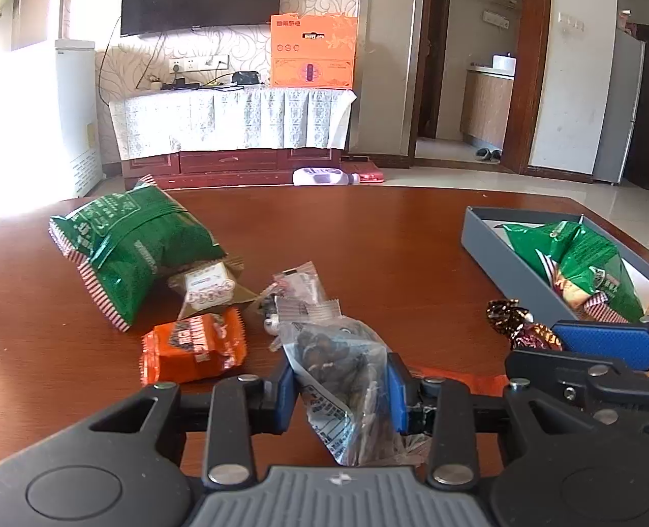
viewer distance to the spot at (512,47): 3.0 m
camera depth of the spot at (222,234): 0.4 m
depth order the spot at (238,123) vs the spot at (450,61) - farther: The spot at (450,61)
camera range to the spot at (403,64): 2.1 m
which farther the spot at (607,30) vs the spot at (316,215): The spot at (607,30)
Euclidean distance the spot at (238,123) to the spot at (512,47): 3.0 m
